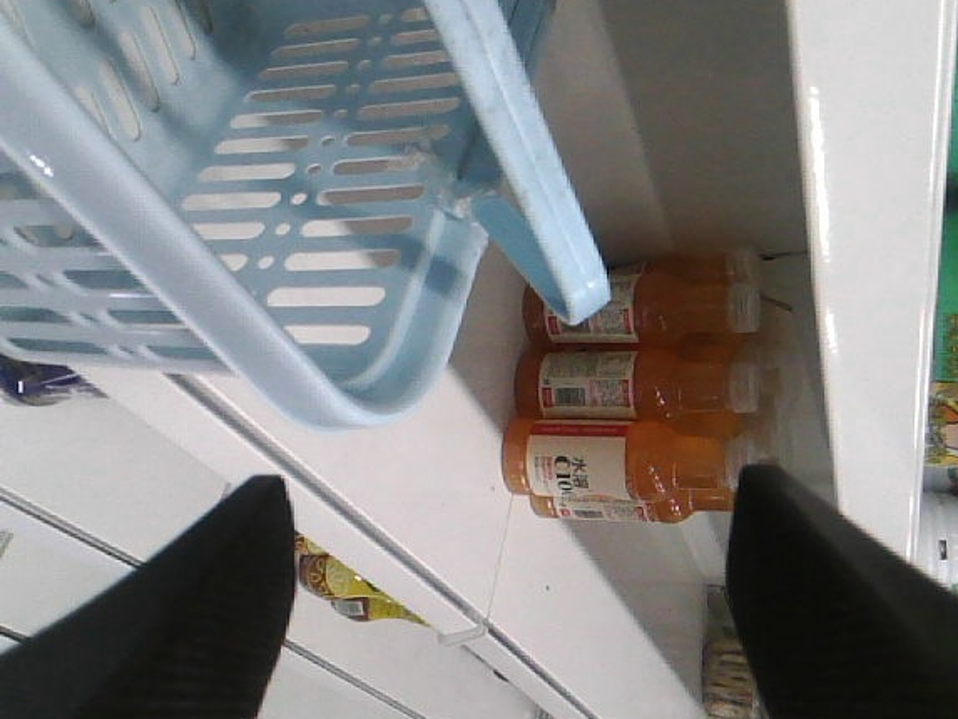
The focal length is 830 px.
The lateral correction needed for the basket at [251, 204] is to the left.
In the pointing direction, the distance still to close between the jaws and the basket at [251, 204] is 8.9 inches.
